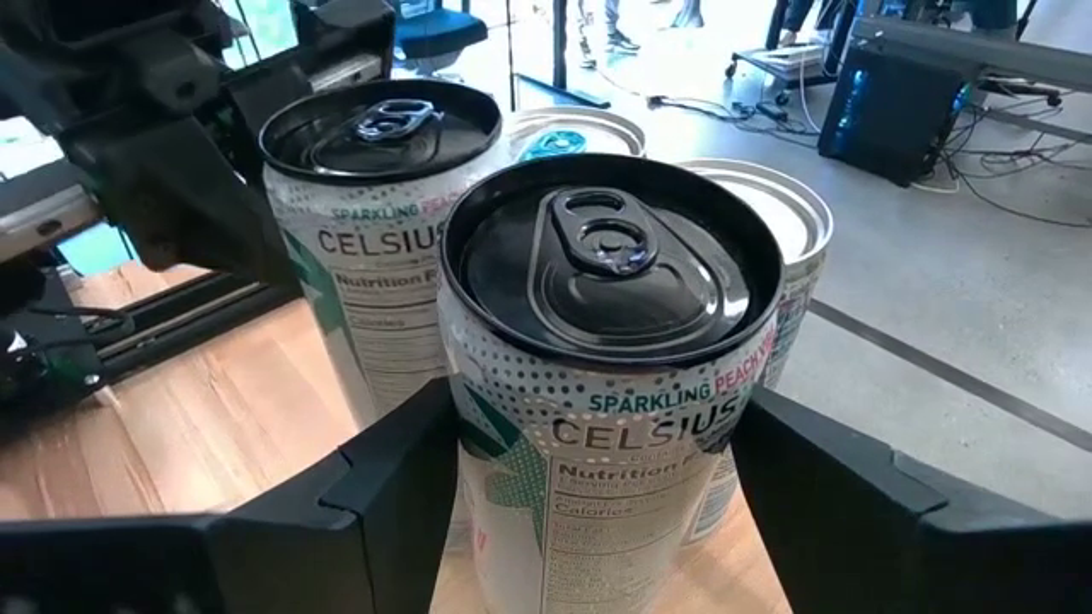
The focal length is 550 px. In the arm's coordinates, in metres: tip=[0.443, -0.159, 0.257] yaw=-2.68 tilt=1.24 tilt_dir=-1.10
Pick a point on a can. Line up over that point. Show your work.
Can: at (611, 261)
Where the gripper would land: (610, 400)
Offset right in the image ≈ -0.002 m
Offset up in the image ≈ -0.006 m (as if seen from straight overhead; perspective puts the point's pixel above the landing spot)
Image right, in the arm's axes = (cos(yaw), sin(yaw)) = (cos(-2.68), sin(-2.68)) = (-0.895, -0.445)
Image up, in the arm's axes = (-sin(yaw), cos(yaw)) = (0.445, -0.895)
Move = offset right × image right + offset up × image up = -0.002 × (-0.895, -0.445) + (-0.006) × (0.445, -0.895) = (-0.001, 0.006) m
Goal = tip + move = (0.443, -0.159) + (-0.001, 0.006) = (0.442, -0.153) m
Length of the move = √((-0.001)² + 0.006²) = 0.006 m
Lined up before the move (within 0.02 m)? 0.006 < 0.02, so yes
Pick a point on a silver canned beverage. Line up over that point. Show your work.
Silver canned beverage: at (551, 130)
Where the gripper would land: (610, 400)
Offset right in the image ≈ -0.012 m
Offset up in the image ≈ 0.093 m
Image right, in the arm's axes = (cos(yaw), sin(yaw)) = (cos(-2.68), sin(-2.68)) = (-0.895, -0.445)
Image up, in the arm's axes = (-sin(yaw), cos(yaw)) = (0.445, -0.895)
Move = offset right × image right + offset up × image up = -0.012 × (-0.895, -0.445) + 0.093 × (0.445, -0.895) = (0.052, -0.078) m
Goal = tip + move = (0.443, -0.159) + (0.052, -0.078) = (0.495, -0.237) m
Length of the move = √(0.052² + (-0.078)²) = 0.094 m
Lined up before the move (within 0.02 m)? 0.094 ≥ 0.02, so no
